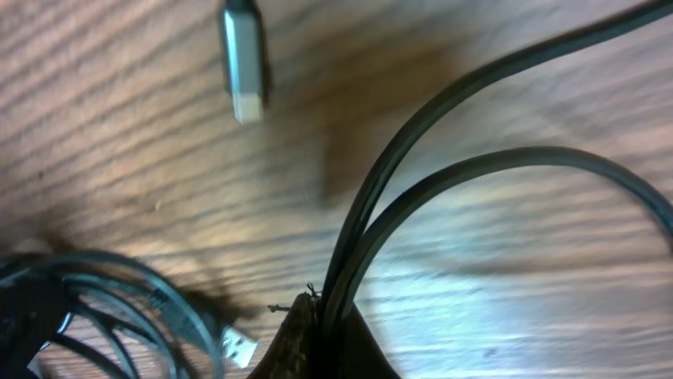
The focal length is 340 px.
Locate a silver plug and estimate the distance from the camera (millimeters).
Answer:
[244,63], 99 millimeters

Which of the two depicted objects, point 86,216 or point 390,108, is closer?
point 390,108

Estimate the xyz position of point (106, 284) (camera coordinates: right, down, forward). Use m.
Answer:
(-0.099, 0.042, 0.147)

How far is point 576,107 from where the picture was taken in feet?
0.312

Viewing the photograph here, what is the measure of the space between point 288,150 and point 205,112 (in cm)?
2.9

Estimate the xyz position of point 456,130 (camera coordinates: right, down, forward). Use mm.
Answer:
(37, -17, 102)

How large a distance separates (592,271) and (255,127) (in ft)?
0.402

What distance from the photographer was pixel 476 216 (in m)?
0.112

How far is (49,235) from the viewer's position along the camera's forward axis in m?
0.140

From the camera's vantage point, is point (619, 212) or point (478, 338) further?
point (478, 338)

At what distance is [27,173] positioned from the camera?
129mm

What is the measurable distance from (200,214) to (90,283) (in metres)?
0.068

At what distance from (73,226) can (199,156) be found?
6.8 cm

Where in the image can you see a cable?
(422, 190)

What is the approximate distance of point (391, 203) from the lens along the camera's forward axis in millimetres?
110

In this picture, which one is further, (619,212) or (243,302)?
(243,302)

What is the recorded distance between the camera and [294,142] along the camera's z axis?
0.110 meters

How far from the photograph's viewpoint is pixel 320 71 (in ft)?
0.330

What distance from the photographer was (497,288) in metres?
0.122
